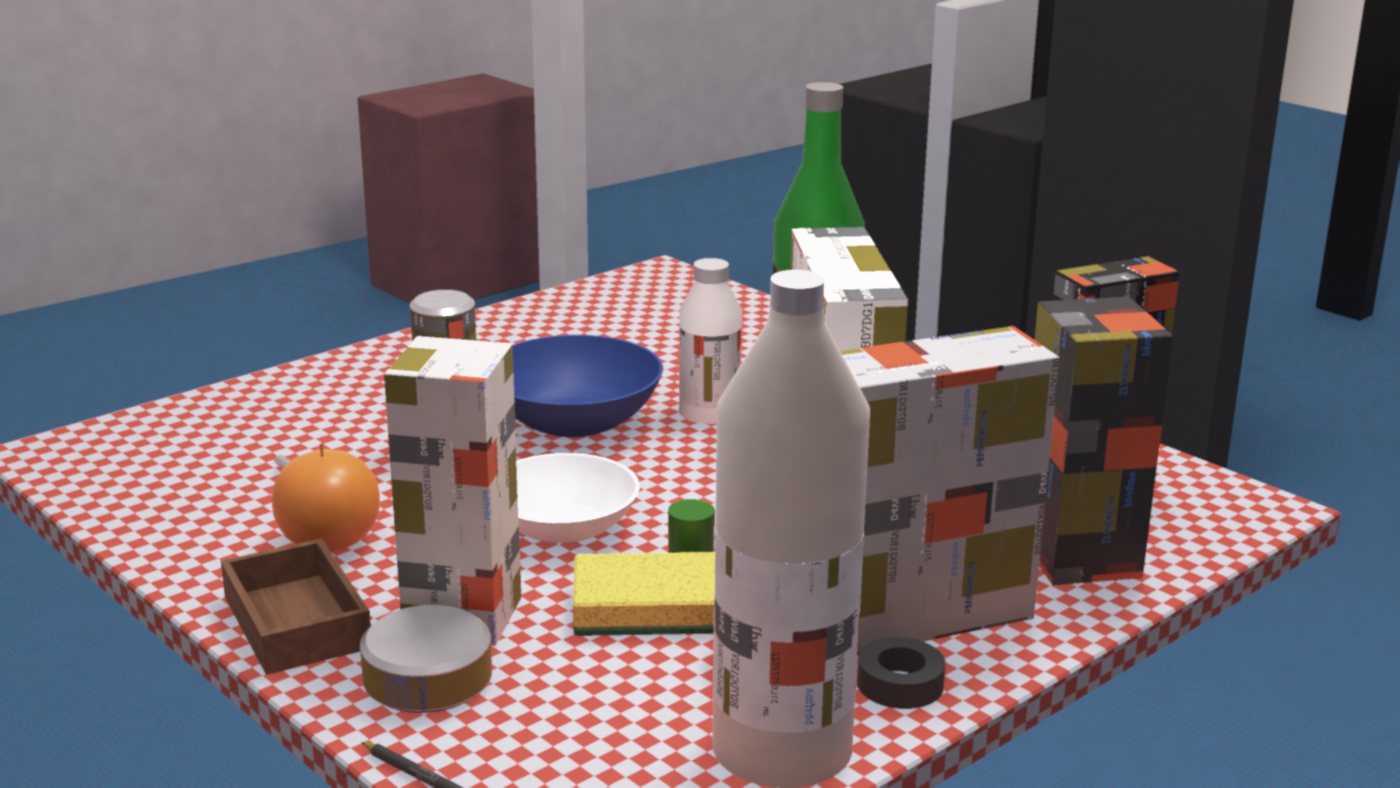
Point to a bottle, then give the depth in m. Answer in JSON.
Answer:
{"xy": [708, 341], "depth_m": 1.512}

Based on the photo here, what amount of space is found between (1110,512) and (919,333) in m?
2.14

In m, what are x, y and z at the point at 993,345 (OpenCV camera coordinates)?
(0.197, -0.033, 1.180)

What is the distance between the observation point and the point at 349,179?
14.225 ft

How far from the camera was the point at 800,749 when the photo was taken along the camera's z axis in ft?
3.45

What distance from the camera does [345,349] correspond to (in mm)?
1693

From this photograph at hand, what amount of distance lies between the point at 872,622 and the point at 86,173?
10.416ft

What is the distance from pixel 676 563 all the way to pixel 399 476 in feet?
0.71

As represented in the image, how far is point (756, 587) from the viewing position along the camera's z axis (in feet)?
3.32

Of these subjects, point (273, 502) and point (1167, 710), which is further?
point (1167, 710)

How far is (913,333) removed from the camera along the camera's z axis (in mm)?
3412

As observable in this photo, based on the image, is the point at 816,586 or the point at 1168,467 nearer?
the point at 816,586

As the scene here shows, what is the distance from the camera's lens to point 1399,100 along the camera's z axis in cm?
373.5

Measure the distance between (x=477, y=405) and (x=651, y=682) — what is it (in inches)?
8.58

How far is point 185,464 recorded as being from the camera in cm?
146.0

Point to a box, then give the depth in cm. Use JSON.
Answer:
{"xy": [953, 481], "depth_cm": 117.0}

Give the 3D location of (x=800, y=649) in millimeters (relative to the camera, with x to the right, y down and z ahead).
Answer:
(59, 149, 1022)

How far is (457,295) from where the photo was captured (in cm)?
145.1
